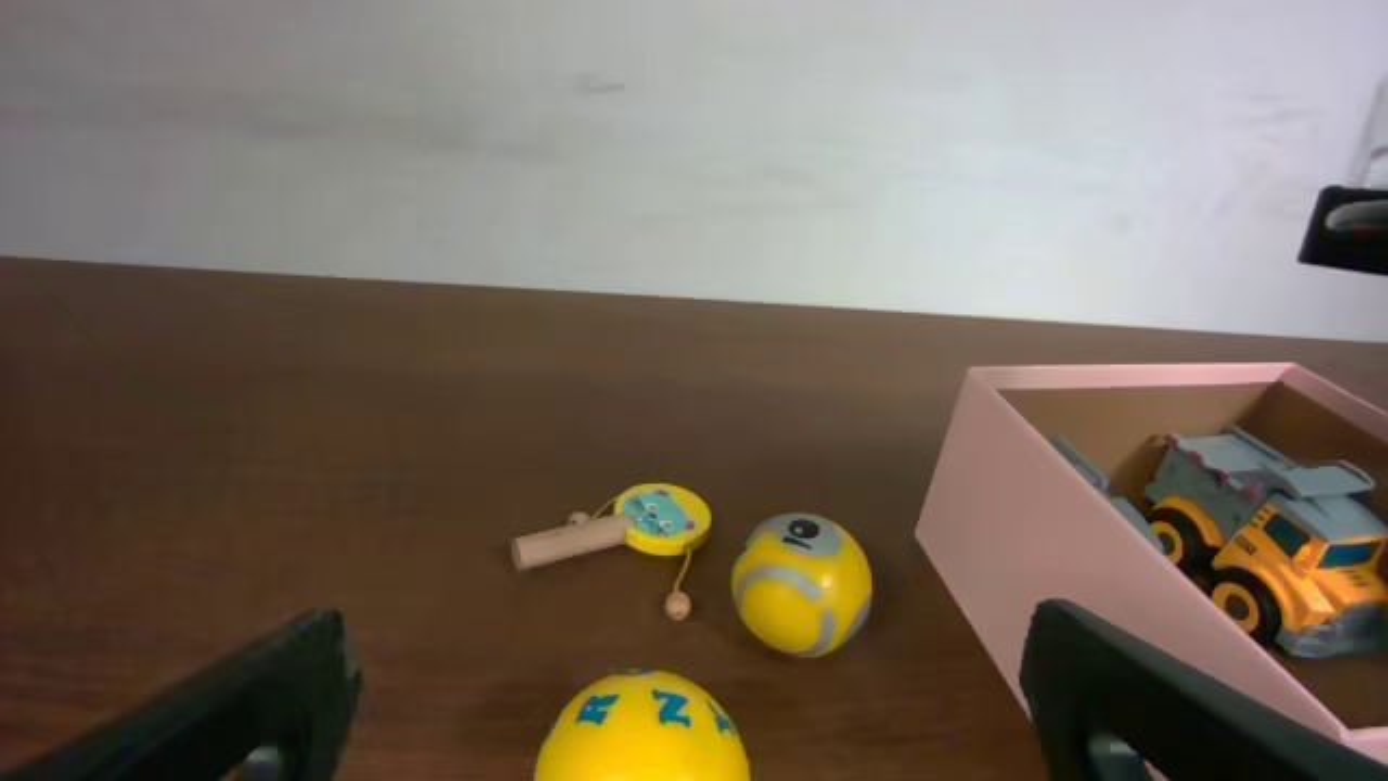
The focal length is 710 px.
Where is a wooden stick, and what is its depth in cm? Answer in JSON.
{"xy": [571, 541], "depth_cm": 33.1}
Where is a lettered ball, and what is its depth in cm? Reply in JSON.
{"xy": [803, 575], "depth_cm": 27.2}
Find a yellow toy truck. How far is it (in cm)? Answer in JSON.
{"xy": [1269, 534], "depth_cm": 30.3}
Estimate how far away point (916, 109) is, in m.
0.553
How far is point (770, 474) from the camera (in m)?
0.411
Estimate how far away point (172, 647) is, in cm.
27.7
